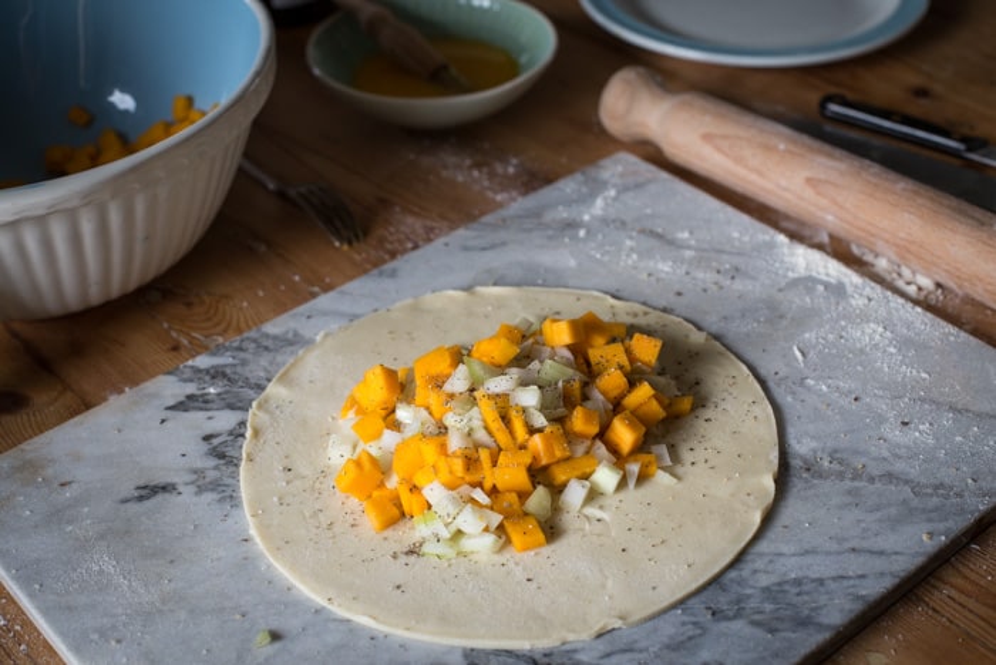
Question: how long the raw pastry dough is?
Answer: Around 0.247 metres long.

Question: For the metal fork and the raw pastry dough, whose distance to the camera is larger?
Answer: The metal fork is more distant.

